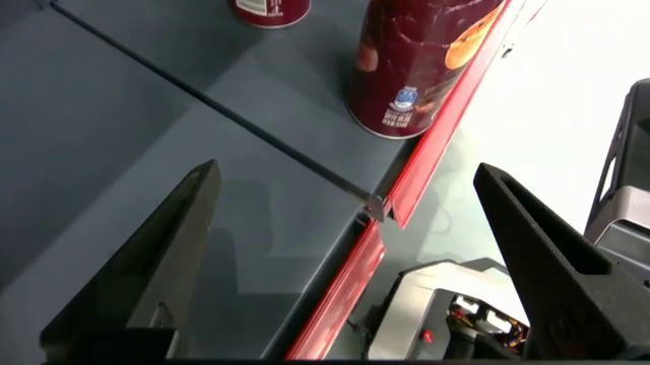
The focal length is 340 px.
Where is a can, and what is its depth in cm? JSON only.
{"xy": [423, 34], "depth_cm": 16.0}
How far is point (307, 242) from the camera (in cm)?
19.8
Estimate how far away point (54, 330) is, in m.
0.065
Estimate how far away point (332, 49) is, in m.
0.261
